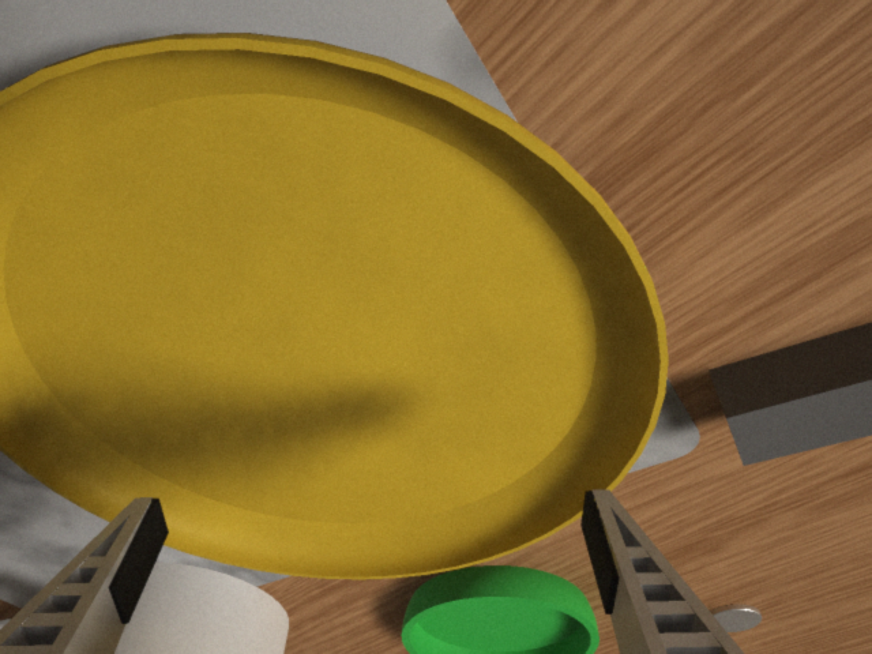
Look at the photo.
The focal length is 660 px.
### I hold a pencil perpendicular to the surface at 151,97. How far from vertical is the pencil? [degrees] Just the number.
21

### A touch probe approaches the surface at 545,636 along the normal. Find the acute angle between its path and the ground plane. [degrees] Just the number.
90

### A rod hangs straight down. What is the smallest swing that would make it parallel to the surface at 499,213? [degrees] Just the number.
90

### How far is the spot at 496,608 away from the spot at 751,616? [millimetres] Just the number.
89

